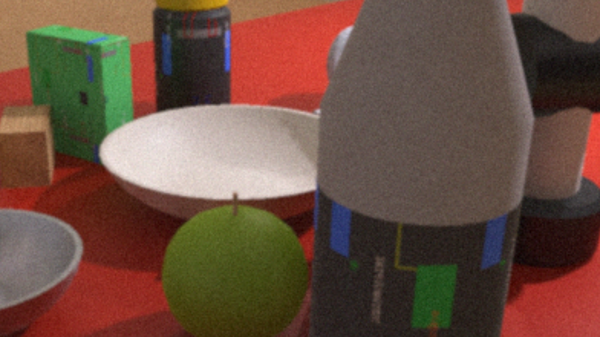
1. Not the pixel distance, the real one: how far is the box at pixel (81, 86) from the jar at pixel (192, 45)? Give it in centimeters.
They're about 10.1 cm apart.
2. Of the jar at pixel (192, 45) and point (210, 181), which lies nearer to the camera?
point (210, 181)
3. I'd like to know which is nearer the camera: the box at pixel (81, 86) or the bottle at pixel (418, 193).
The bottle is closer to the camera.
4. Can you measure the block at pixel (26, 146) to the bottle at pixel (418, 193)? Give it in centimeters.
35.6 cm
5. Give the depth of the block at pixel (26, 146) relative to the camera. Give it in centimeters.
I'd estimate 50.6 cm.
